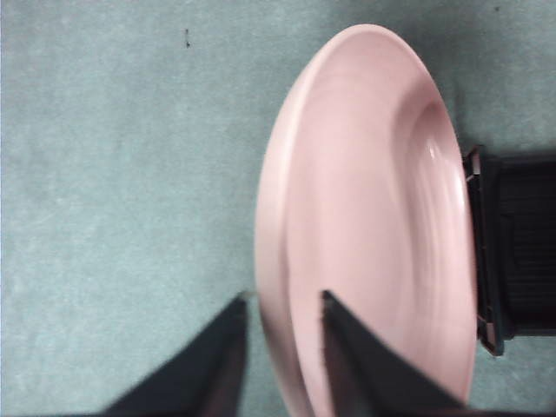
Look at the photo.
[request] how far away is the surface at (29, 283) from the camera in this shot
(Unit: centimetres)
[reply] approx. 33.4 cm
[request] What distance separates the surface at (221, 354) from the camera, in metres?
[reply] approx. 0.087 m
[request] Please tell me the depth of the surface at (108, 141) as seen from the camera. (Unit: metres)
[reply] approx. 0.332 m
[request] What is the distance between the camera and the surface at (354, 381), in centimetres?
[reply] approx. 8.2 cm
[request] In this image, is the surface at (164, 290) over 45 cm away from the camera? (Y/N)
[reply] N
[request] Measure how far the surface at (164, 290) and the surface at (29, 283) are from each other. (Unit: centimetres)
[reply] approx. 12.3 cm
